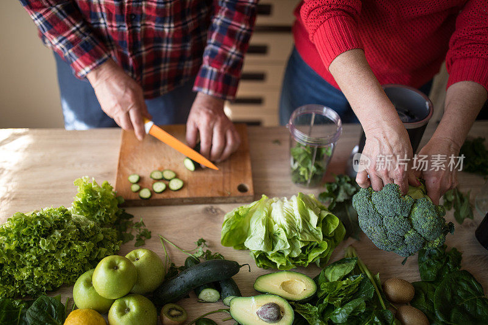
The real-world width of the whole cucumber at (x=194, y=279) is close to 3.6 cm.
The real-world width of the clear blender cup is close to 9.8 cm.
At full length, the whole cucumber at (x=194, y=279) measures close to 15.5 cm.
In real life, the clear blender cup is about 17.5 cm long.
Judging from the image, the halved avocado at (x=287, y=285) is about 10.9 cm long.
